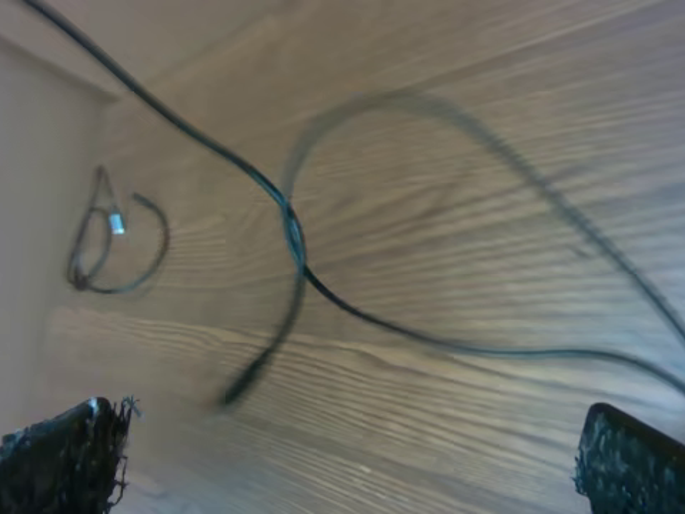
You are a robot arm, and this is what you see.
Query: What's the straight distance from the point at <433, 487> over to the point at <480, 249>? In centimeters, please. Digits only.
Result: 15.1
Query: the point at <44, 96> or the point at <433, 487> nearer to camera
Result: point at <433, 487>
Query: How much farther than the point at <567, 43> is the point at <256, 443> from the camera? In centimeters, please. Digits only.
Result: 10.5
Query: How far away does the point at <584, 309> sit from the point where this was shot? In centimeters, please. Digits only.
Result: 24.8
